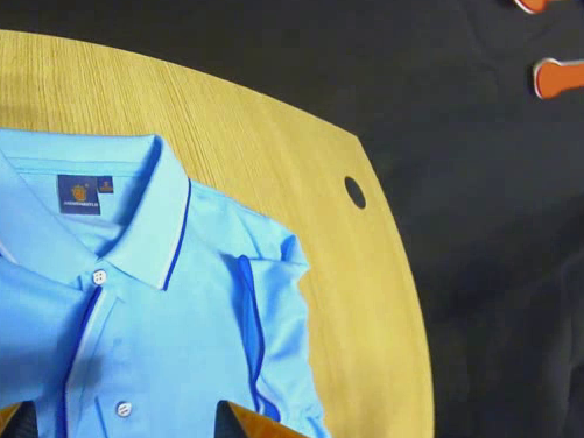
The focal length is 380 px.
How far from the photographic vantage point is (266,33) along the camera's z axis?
36.1 cm

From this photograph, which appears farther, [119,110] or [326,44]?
[326,44]

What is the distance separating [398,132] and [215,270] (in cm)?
53.7

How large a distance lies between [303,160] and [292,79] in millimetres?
122

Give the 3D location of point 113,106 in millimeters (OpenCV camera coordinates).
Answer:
(-142, -115, 283)

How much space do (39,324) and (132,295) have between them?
0.210 feet

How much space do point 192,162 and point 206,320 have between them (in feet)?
0.54

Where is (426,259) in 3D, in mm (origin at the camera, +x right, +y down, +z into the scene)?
(275, 76, 712)

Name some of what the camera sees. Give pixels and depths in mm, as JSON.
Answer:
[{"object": "light blue polo shirt", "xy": [86, 332], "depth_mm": 173}]

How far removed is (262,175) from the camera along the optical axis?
396 mm

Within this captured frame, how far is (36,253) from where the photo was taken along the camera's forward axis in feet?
0.56

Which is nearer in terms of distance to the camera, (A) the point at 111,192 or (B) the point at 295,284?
(A) the point at 111,192

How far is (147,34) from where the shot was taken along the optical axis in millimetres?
318

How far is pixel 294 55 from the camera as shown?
0.41 meters

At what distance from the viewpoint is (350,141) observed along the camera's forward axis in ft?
2.21

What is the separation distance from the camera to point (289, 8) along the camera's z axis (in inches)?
12.60

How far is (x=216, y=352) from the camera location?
236 millimetres

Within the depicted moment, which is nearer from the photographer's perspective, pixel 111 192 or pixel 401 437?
pixel 111 192
